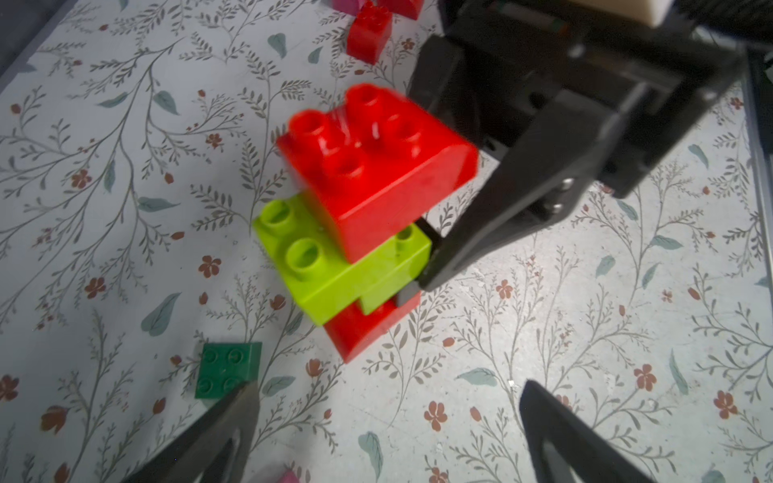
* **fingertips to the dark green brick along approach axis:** 2 in
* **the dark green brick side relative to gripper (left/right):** left
